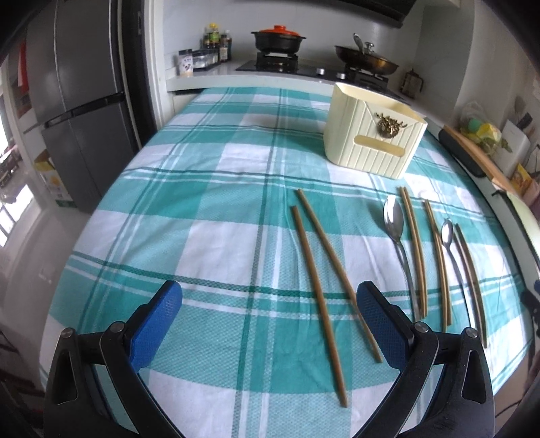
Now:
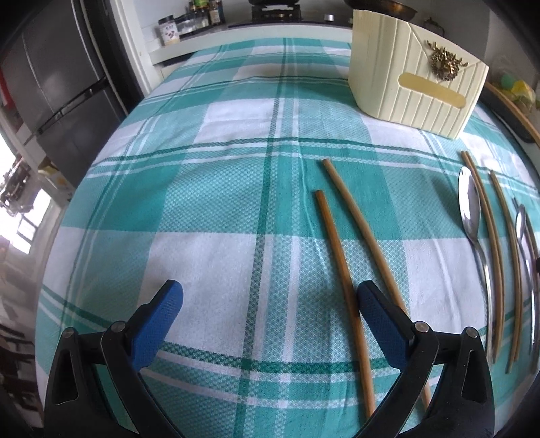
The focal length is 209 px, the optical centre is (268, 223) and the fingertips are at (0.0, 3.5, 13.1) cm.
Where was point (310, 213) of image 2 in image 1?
[288, 217]
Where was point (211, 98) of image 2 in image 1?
[225, 138]
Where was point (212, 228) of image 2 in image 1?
[232, 220]
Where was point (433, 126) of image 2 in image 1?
[379, 170]
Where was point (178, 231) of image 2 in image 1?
[210, 220]
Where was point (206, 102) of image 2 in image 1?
[222, 142]
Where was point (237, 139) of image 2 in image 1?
[245, 172]
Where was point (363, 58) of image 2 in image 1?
[332, 123]
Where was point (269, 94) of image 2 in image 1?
[267, 142]
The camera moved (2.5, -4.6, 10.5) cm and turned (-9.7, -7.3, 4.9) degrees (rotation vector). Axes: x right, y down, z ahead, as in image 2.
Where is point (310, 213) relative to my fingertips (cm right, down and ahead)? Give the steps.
In image 1: (288, 217)
Lens distortion: small
Without the rotation = (288, 217) rotated by (9.7, 7.3, -4.9) degrees = (314, 178)
Disparity in y = 178 - 213 = -35 px
Pixels from centre = 178 - 223 = -45 px
Depth = (focal length * move down - pixels from centre * move ahead) / disparity = (209 * (-4.6) - (-45) * 10.5) / (-35) = (-961.4 - (-472.5)) / (-35) = -488.9 / (-35) = 14.0 cm
Right of the camera = (x - centre x) * depth / focal length = (310 - 268) * 14.0 / 209 = 2.8 cm
Down from the camera = (y - centre y) * depth / focal length = (213 - 223) * 14.0 / 209 = -0.7 cm
Offset = (right, down, depth) - fingertips = (2.8, -0.7, 14.0) - (0.0, 3.5, 13.1) = (2.8, -4.2, 0.9) cm
Between the fingers? no
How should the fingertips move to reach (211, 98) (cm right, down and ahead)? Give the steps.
In image 1: (225, 138)
Lens distortion: too large to triangulate
Estimated depth ≈ 24.1 cm
Right of the camera ≈ -7.8 cm
Down from the camera ≈ -17.1 cm
Offset = (right, down, depth) - fingertips = (-7.8, -17.1, 24.1) - (0.0, 3.5, 13.1) = (-7.8, -20.6, 11.0) cm
Between the fingers? no
